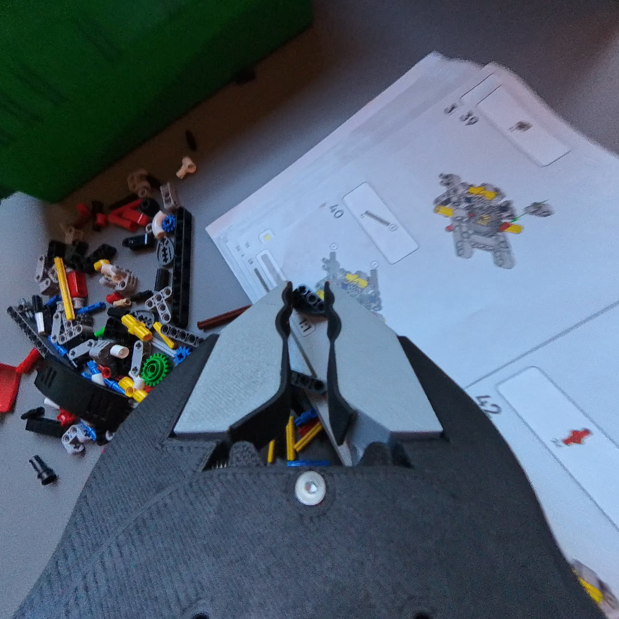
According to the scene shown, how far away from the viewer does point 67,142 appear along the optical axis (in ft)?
0.63

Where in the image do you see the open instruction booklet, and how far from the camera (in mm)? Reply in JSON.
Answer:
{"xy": [469, 301], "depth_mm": 133}

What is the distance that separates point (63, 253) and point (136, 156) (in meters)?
0.10

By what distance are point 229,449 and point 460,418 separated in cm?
5.9

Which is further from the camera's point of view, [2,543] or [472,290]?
[2,543]

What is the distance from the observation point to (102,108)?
183 mm

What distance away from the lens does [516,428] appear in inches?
4.34

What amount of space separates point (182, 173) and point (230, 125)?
0.05m

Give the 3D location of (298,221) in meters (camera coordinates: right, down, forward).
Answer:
(-0.007, -0.058, 0.171)

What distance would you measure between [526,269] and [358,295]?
82mm

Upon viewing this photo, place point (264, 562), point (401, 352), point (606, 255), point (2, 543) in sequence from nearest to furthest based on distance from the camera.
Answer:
point (264, 562), point (401, 352), point (606, 255), point (2, 543)

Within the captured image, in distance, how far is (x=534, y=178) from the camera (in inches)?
5.48

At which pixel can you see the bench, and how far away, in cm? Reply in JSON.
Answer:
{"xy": [217, 127], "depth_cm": 20.2}

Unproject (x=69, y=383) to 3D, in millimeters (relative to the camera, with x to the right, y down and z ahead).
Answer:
(-164, 50, 177)

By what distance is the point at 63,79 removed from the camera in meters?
0.16

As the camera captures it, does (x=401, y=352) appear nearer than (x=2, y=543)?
Yes

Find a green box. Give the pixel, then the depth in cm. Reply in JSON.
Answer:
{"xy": [117, 83], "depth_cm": 17.4}

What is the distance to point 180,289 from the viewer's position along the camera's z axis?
177mm

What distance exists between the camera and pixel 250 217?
0.18 m

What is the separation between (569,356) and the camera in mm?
109
